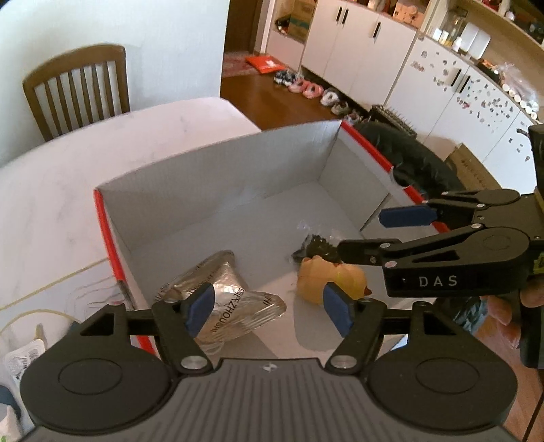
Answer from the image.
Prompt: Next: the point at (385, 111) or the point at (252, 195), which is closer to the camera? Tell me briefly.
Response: The point at (252, 195) sits closer.

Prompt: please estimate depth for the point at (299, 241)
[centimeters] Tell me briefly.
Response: Around 30.0 centimetres.

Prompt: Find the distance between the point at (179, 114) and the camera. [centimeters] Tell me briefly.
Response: It's roughly 40.4 centimetres from the lens.

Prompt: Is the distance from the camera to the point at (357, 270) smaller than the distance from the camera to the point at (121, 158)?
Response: yes

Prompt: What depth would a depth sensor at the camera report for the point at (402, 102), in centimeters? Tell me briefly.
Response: The camera is 145.2 centimetres from the point at (402, 102).

